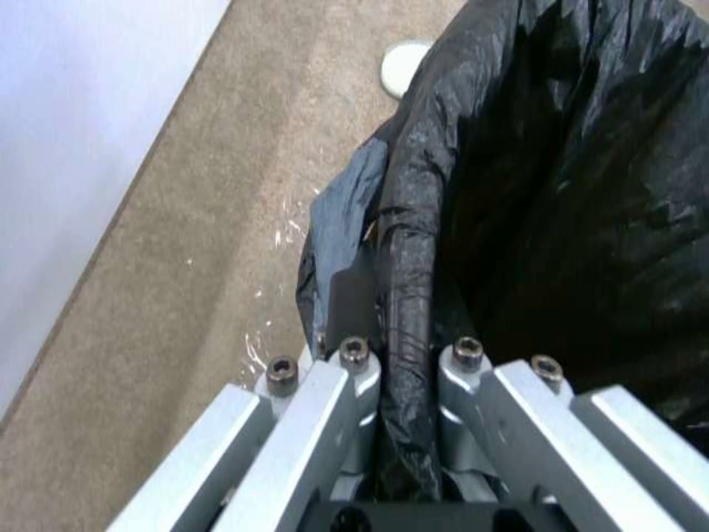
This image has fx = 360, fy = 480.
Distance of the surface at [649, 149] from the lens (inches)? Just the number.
6.4
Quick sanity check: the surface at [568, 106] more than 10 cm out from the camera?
yes
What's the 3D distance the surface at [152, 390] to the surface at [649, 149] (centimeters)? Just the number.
44.1
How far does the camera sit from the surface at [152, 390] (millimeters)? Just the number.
387
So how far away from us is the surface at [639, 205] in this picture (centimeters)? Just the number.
17.1
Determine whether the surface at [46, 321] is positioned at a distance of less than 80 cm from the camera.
yes
